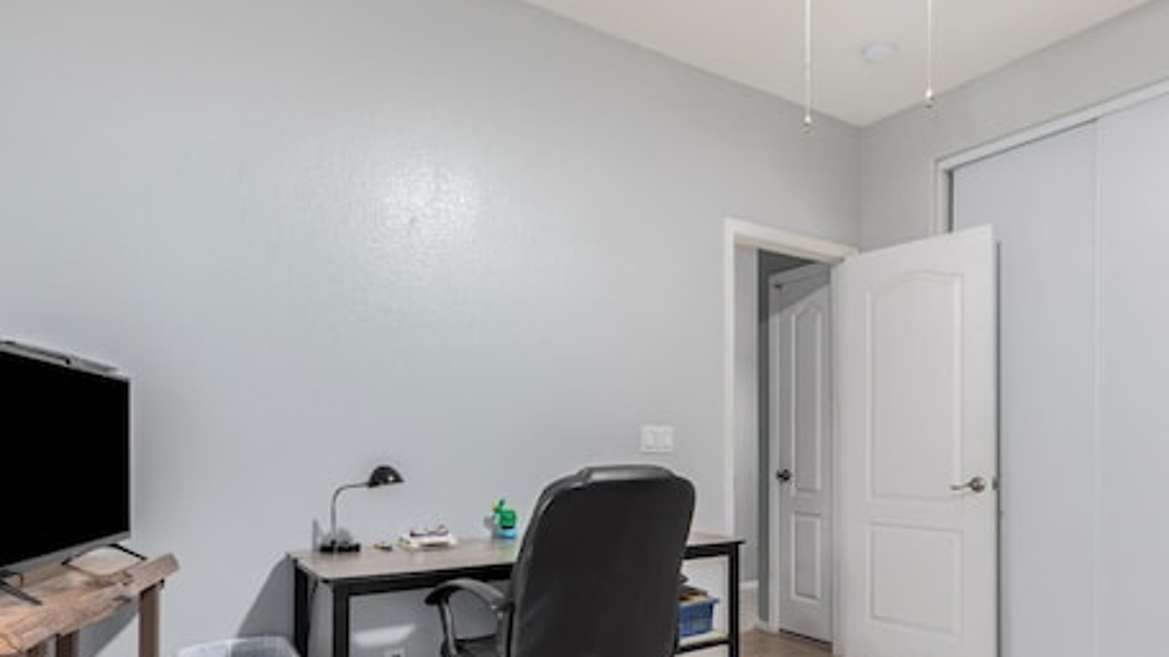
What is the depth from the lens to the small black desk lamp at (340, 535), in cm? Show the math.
Opposite edges: (384, 464), (324, 552)
True span across the view ≈ 35.8 cm
Apparent span = √((384 - 324)² + (552 - 464)²) = 107 px
Focal length ≈ 760 px
Distance = focal length · true span / apparent span = 760 · 35.8 / 107 = 254.3 cm
